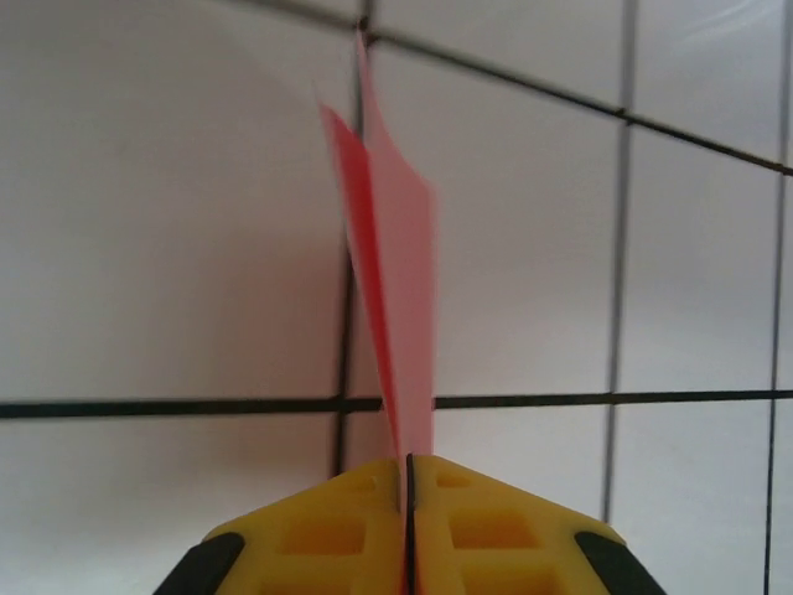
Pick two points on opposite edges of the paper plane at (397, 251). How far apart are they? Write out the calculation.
Actual size ~ 10.0 cm
Endpoints: (358, 61), (432, 418)
Size in pixels = sqrt((432 - 358)**2 + (418 - 61)**2) = 365 px
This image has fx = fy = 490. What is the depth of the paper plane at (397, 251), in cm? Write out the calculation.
Depth = focal length * actual size / size in pixels = 490 * 10.0 / 365 = 13.4 cm
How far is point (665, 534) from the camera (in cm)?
18.4
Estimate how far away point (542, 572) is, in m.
0.056
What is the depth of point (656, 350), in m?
0.181
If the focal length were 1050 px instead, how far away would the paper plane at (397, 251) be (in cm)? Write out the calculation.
Depth = focal length * actual size / size in pixels = 1050 * 10.0 / 365 = 28.8 cm
